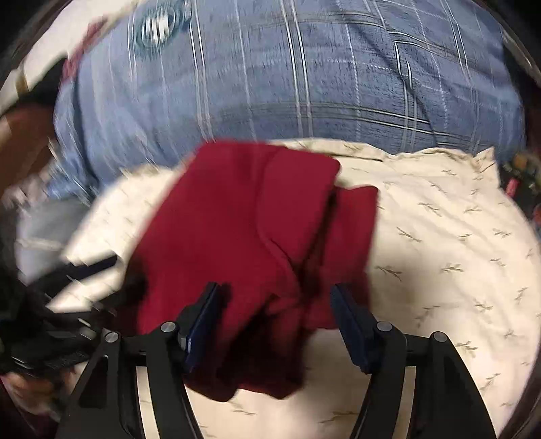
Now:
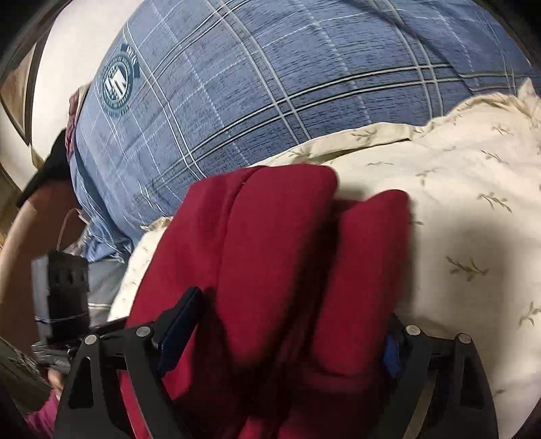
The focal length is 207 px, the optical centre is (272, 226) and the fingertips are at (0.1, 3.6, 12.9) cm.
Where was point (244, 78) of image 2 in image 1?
[282, 76]
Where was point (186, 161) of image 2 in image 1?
[201, 122]
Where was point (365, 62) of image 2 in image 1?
[372, 102]
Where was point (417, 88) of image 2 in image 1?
[400, 130]
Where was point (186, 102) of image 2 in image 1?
[223, 73]
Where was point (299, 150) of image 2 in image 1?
[303, 143]
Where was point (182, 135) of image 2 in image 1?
[206, 98]
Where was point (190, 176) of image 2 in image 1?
[199, 136]
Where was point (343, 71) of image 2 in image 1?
[355, 102]
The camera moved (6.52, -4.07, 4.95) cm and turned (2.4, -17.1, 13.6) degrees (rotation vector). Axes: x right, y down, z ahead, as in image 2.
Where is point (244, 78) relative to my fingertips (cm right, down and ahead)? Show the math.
In image 1: (282, 76)
Lens distortion: large, but it has little effect on this depth
With the camera's turn undone = (282, 76) rotated by (-2.4, 17.1, -13.6) degrees = (309, 79)
Shift in x = 309 - 244 = 65 px
Pixels from centre = 309 - 272 = 37 px
Depth = (focal length * move right - pixels from centre * move ahead) / shift = (207 * 6.52 - 37 * 4.95) / 65 = (1349.64 - 183.15) / 65 = 1166.49 / 65 = 17.9 cm
Right of the camera ~ -2.9 cm
Down from the camera ~ -15.9 cm
Offset = (right, down, depth) - fingertips = (-2.9, -15.9, 17.9) - (0.1, 3.6, 12.9) = (-3.0, -19.5, 5.0) cm
Would the fingertips close on that exact spot? no
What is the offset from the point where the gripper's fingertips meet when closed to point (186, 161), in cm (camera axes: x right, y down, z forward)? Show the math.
In image 1: (201, 122)
Lens distortion: too large to triangulate
Depth by eye ~ 26.9 cm
Right of the camera ~ -12.4 cm
Down from the camera ~ -9.4 cm
Offset = (right, down, depth) - fingertips = (-12.4, -9.4, 26.9) - (0.1, 3.6, 12.9) = (-12.5, -13.0, 14.0) cm
Would the fingertips close on that exact spot? no
